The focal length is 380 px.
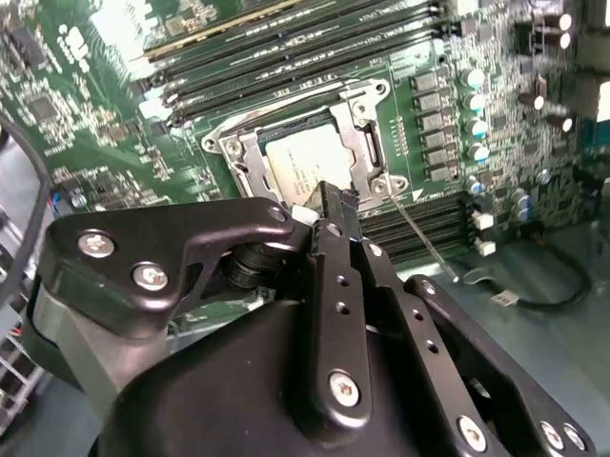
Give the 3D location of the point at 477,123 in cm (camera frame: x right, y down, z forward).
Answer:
(9.0, -5.4, 19.4)

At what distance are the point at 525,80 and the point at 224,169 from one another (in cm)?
16.5

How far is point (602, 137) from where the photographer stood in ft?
0.655

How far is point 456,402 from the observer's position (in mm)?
72

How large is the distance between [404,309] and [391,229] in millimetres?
142

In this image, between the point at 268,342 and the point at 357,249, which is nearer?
the point at 268,342

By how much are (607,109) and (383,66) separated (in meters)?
0.104

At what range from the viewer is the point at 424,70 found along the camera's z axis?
0.187 metres

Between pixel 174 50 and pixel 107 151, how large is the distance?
0.069m

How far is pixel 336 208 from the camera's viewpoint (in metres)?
0.147

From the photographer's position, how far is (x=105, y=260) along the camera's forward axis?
0.068 metres

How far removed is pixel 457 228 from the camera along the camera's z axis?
232 mm

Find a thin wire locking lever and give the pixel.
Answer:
(422, 238)

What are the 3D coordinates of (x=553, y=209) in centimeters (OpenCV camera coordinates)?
(15.4, -1.0, 23.0)

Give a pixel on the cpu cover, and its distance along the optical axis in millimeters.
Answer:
[369,143], 201 millimeters

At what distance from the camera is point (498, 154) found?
211mm

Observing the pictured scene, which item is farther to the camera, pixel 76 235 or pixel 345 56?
pixel 345 56

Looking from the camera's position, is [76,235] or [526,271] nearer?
[76,235]

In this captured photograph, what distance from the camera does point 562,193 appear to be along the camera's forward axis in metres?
0.224
